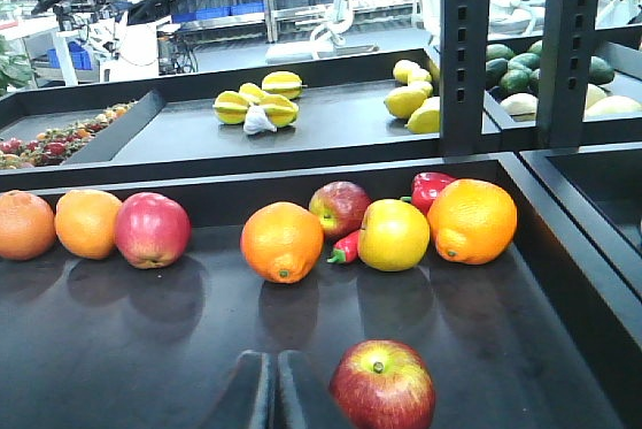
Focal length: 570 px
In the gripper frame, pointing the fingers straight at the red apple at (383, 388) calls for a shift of 78mm right and 157mm down.
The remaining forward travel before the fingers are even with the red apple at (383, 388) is 231mm.
